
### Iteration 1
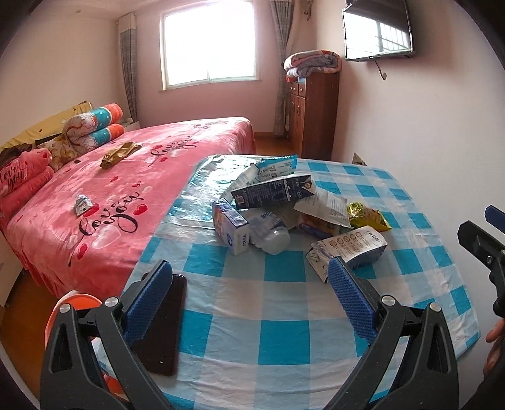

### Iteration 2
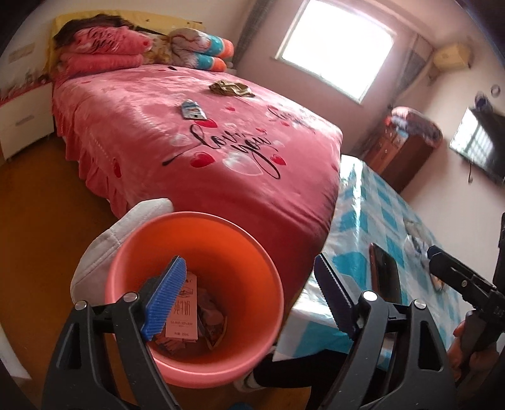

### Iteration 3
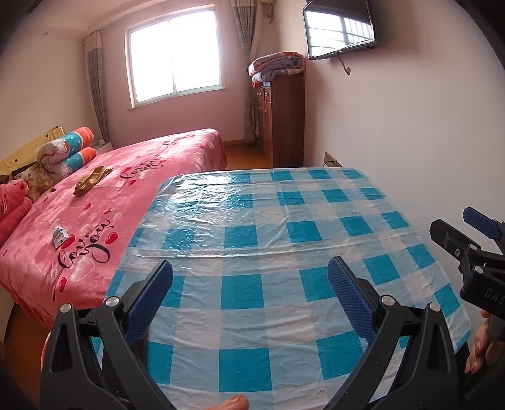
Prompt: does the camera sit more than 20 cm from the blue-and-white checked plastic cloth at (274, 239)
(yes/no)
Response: Yes.

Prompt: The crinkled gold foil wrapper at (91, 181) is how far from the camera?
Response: 89.1 cm.

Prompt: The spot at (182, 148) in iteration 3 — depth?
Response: 117.1 cm.

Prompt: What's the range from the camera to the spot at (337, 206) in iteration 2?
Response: 36.8 cm.

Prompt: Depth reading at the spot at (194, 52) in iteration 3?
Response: 200.2 cm.

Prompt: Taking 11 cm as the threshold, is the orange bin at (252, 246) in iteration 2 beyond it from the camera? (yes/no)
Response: Yes.

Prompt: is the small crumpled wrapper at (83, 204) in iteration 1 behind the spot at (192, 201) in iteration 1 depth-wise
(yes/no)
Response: Yes.

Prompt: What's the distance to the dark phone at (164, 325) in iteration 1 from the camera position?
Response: 17.6 cm.

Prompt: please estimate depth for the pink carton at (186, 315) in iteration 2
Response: 27.8 cm.

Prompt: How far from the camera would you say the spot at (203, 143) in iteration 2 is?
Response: 46.9 cm.

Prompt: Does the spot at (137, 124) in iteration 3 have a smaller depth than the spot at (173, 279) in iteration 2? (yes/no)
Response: No.

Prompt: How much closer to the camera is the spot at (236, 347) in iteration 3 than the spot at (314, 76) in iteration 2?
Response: 203.2 cm.

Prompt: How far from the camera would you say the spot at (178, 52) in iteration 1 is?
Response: 209.2 cm.

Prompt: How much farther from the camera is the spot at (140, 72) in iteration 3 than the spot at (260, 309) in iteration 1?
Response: 184.3 cm.

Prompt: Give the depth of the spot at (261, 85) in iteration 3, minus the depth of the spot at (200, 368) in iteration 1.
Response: 167.9 cm.

